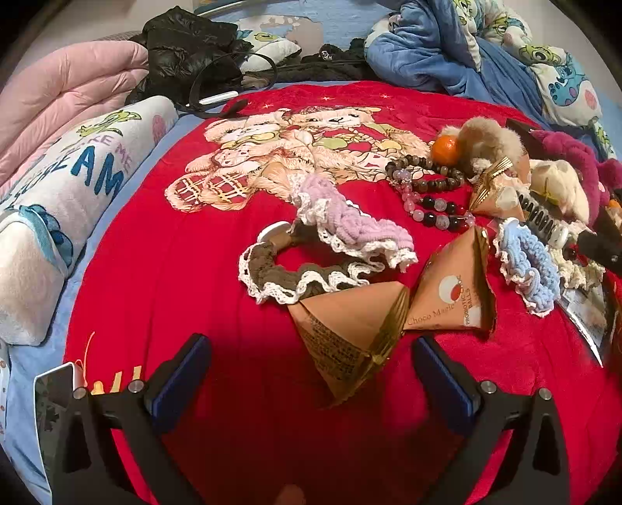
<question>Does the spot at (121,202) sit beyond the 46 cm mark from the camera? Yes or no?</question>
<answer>no</answer>
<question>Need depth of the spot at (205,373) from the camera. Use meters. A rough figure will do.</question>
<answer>0.09 m</answer>
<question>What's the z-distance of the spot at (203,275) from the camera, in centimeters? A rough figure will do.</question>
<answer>13 cm</answer>
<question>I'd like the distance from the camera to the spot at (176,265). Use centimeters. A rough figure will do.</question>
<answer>13 cm</answer>
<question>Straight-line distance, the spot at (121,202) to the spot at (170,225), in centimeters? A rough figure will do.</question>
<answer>16 cm</answer>
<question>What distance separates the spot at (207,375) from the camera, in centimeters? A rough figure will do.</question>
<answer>9 cm</answer>
